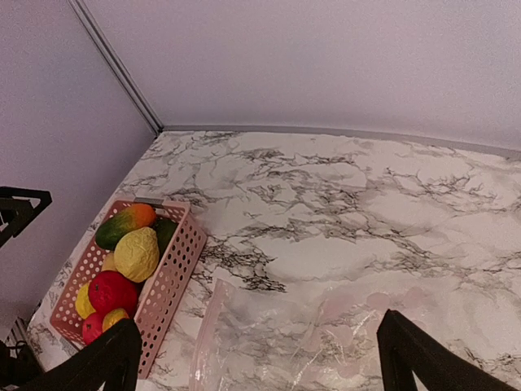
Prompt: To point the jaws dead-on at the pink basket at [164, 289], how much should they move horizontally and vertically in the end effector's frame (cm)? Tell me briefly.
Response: You'd move 13.4 cm to the left and 20.8 cm down.

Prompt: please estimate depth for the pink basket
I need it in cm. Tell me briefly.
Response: Depth: 38.1 cm.

